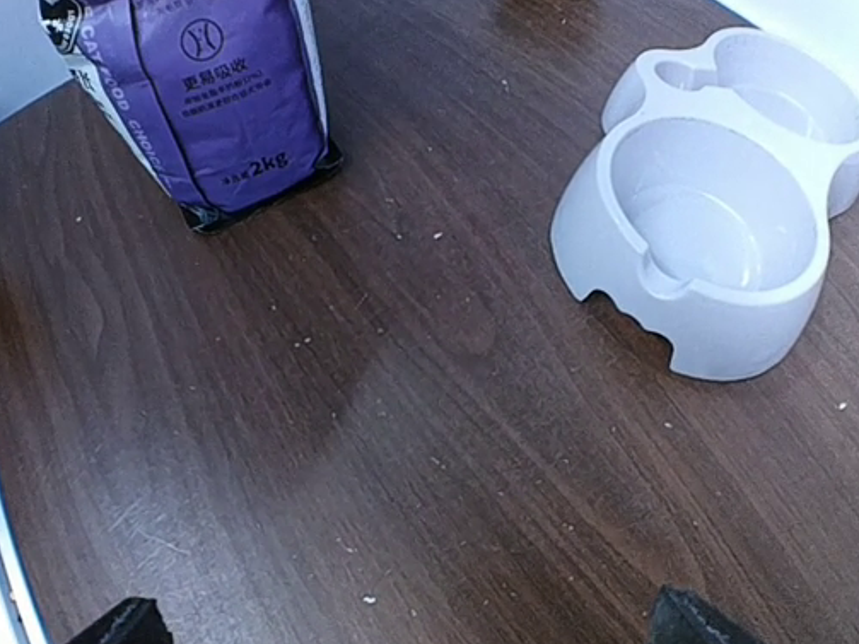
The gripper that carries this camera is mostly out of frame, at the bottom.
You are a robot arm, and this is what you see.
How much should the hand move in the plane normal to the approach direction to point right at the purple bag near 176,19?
Left by 108 millimetres; up by 126 millimetres.
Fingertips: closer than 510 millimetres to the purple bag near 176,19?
Yes.
